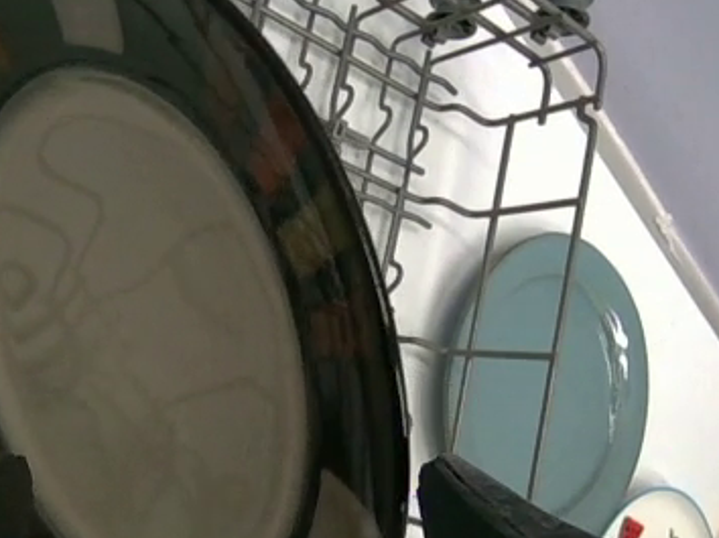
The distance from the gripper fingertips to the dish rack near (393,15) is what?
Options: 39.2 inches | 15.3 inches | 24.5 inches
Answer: 15.3 inches
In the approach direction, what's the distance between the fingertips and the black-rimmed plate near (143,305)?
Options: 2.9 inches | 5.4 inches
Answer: 2.9 inches
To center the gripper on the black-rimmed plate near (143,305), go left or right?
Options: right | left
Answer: left
